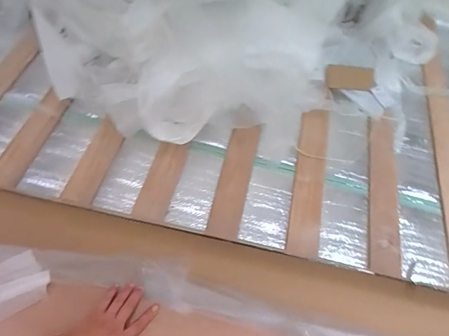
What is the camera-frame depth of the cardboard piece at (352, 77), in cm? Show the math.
Edge pixels: (325, 76), (373, 78)
Physical size parallel to the image plane ≈ 15.8 cm
Size in the image = √((373 − 325)² + (78 − 76)²) = 48 px
Focal length ≈ 330 px
Distance from the camera = focal length × physical size ÷ size in the image = 330 × 15.8 ÷ 48 = 108.6 cm
